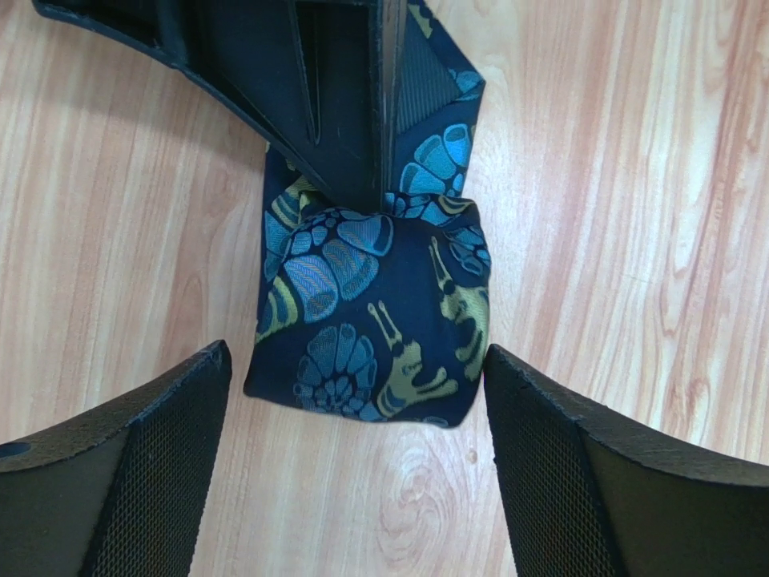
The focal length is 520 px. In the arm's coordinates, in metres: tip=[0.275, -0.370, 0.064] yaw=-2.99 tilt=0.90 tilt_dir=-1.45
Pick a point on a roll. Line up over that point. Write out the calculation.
Roll: pixel (375, 312)
Spot straight below the gripper: (356, 359)
Gap right in the picture ≈ 0.005 m
Gap up in the picture ≈ 0.013 m
Picture right, in the arm's axes = (cos(yaw), sin(yaw)) = (cos(-2.99), sin(-2.99)) = (-0.989, -0.151)
Picture up, in the arm's axes = (-sin(yaw), cos(yaw)) = (0.151, -0.989)
Move = gap right × picture right + gap up × picture up = 0.005 × (-0.989, -0.151) + 0.013 × (0.151, -0.989) = (-0.003, -0.014) m
Target = tip + move = (0.275, -0.370) + (-0.003, -0.014) = (0.272, -0.384) m
Length of the move = √((-0.003)² + (-0.014)²) = 0.014 m
Lined up before the move (within 0.02 m)? 0.014 < 0.02, so yes
